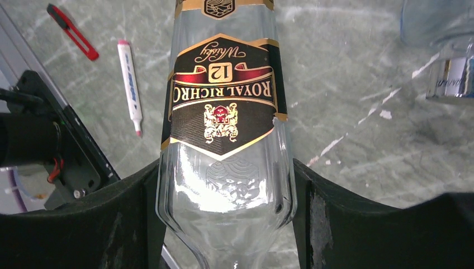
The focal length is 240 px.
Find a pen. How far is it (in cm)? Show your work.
Position in the image: (129, 84)
Opposite edges: (123, 39), (140, 136)
Span in the image = sqrt((140 - 123)**2 + (136 - 39)**2) = 98 px
Actual span ~ 11.2 cm
Depth = focal length * actual span / span in the image = 240 * 11.2 / 98 = 27.4 cm
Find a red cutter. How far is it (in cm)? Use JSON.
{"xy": [71, 31], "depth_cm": 31.0}
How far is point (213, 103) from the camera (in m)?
0.120
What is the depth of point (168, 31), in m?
0.265
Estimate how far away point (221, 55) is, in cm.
13.0
